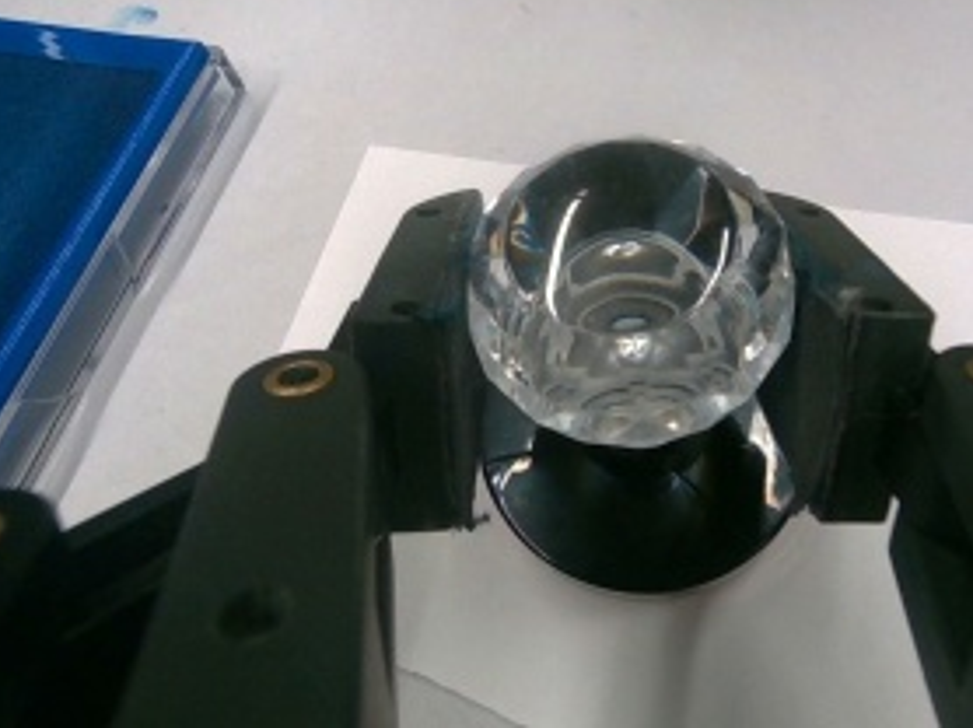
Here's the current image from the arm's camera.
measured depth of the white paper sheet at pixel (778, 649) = 11.8 centimeters.
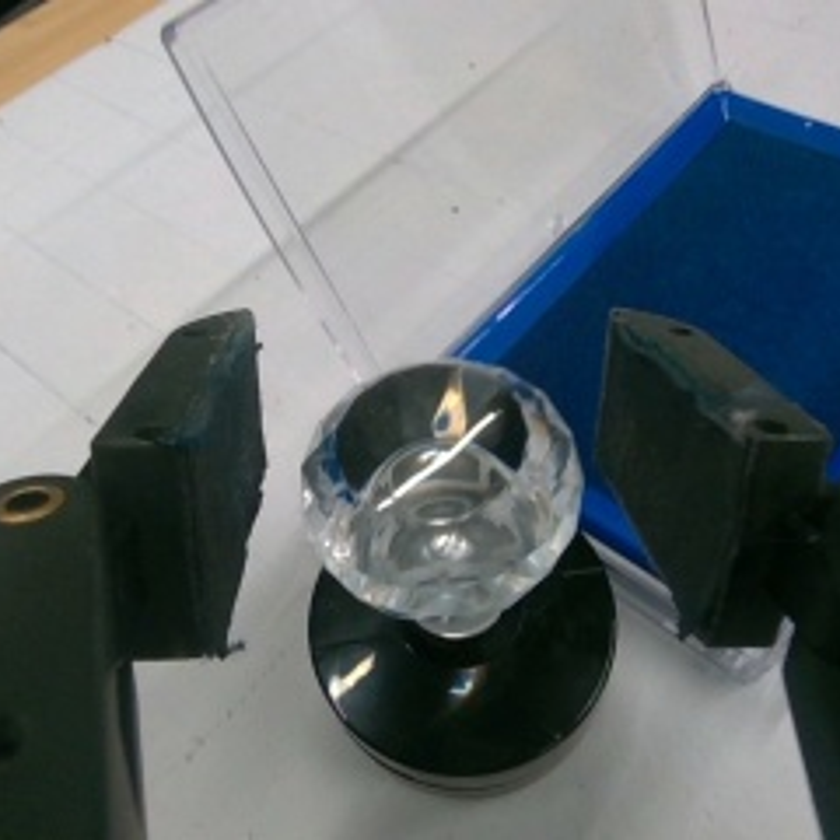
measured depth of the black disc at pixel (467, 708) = 12.0 centimeters.
